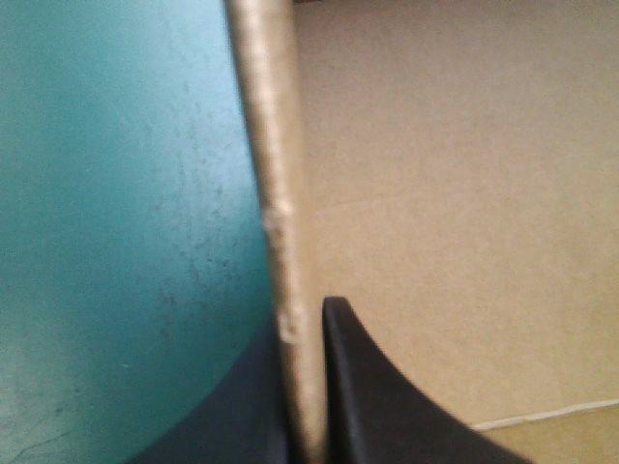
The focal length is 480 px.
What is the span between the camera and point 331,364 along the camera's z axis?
0.092m

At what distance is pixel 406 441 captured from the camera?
0.203ft

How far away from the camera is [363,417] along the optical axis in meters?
0.069

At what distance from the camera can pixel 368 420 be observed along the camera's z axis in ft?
0.223

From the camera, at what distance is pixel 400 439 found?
6.2 centimetres

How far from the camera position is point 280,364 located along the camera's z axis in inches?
3.37
